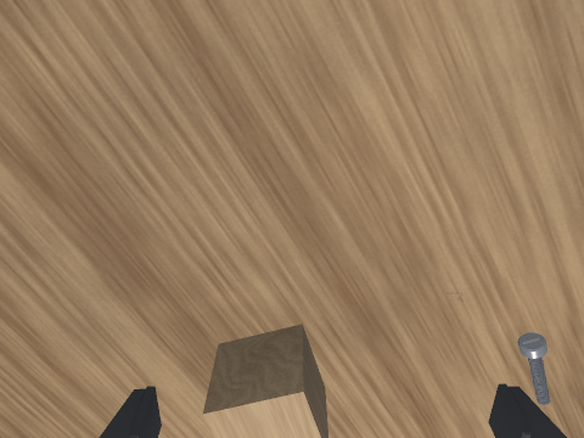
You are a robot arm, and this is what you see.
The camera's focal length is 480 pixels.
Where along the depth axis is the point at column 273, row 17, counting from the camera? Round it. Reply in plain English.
I'd say 10 centimetres.
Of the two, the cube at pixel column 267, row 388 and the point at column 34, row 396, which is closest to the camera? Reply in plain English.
Should be the cube at pixel column 267, row 388.
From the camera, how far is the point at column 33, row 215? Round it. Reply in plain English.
About 13 centimetres.
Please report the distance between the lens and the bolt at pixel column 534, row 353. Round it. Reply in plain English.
It's 13 centimetres away.
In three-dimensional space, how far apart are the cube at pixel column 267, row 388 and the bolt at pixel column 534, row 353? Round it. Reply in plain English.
roughly 8 centimetres
